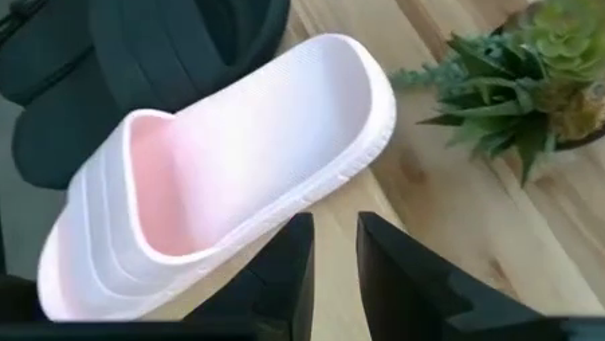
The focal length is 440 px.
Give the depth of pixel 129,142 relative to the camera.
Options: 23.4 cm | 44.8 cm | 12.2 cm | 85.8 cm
23.4 cm
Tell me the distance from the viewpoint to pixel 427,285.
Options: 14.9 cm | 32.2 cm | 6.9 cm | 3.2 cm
6.9 cm
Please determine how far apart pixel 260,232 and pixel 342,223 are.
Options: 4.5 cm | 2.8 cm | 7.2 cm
4.5 cm
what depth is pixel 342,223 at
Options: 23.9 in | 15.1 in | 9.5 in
9.5 in
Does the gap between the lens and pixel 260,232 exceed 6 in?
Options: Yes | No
Yes
